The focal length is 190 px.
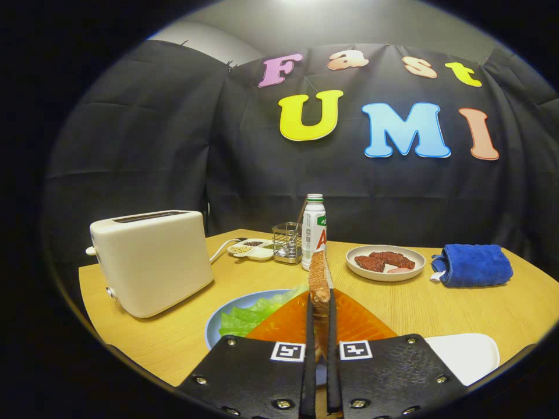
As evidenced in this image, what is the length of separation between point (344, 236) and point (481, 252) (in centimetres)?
53.2

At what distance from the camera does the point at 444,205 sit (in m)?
0.517

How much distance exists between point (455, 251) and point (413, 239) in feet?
1.094

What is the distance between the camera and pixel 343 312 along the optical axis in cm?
9.6

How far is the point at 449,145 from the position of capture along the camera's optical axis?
48.1cm

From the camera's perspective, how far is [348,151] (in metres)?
0.707

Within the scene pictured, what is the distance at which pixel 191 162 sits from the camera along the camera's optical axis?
100.4 cm

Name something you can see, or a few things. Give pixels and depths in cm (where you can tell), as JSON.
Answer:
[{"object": "blue plate", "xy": [214, 323], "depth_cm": 19.8}, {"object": "bench", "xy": [466, 309], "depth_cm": 15.2}, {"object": "toaster", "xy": [151, 262]}]

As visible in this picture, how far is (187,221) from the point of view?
0.998 feet

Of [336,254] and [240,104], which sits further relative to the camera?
[240,104]

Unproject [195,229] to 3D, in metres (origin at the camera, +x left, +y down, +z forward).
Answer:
(0.155, 0.039, 0.323)

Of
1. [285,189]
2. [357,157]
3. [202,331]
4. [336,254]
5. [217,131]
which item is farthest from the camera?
[217,131]

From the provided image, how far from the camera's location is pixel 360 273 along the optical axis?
1.196 ft

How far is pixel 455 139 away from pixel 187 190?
1.341 meters

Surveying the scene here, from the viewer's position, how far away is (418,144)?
551 mm

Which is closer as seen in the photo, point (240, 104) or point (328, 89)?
point (328, 89)

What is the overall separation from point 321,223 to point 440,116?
73.7 cm

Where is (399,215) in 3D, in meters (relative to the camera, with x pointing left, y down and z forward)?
(-0.446, 0.021, 0.616)
